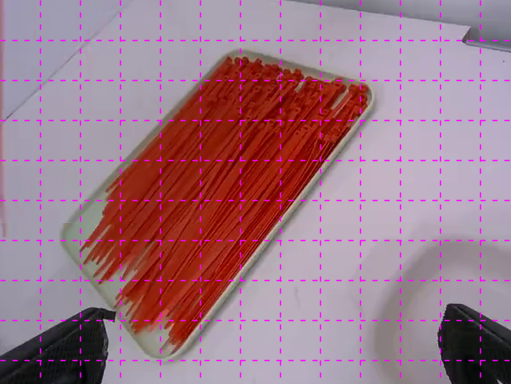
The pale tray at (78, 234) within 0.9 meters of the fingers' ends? yes
